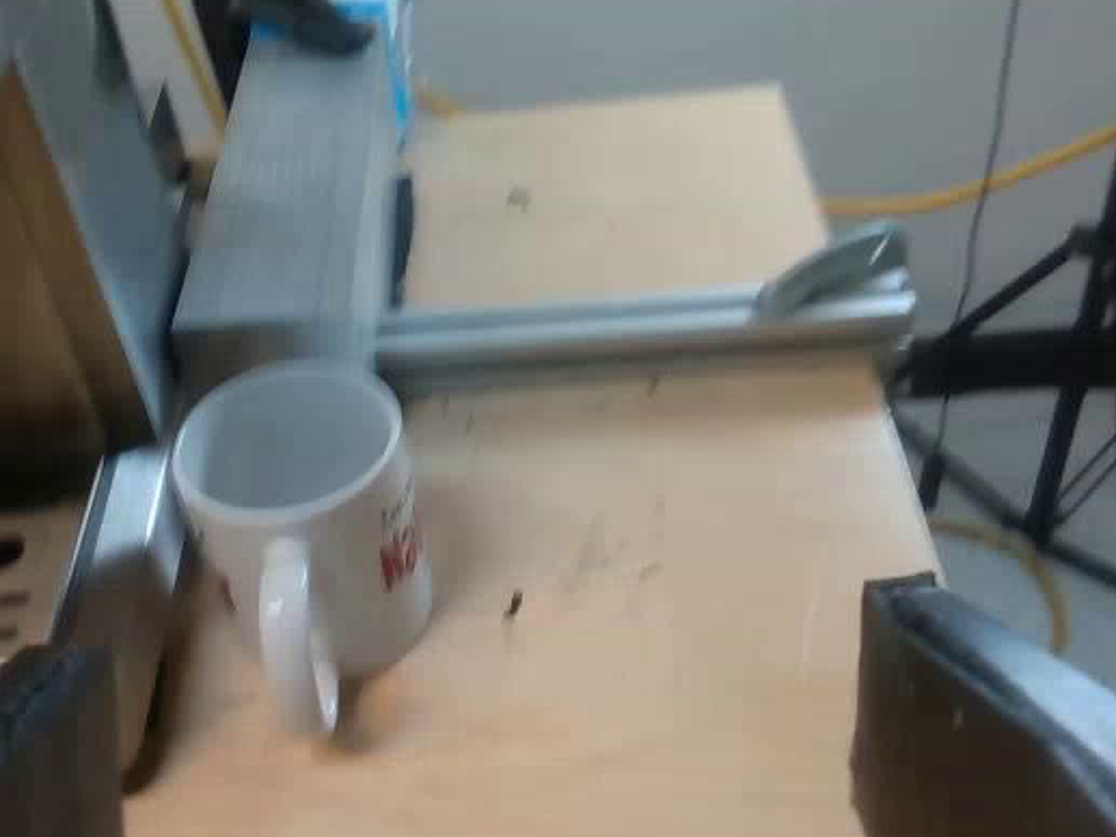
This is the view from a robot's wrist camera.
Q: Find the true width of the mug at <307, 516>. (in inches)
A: roughly 2.9 inches
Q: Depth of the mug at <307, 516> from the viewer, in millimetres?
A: roughly 434 millimetres
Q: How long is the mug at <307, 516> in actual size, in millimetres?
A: roughly 121 millimetres
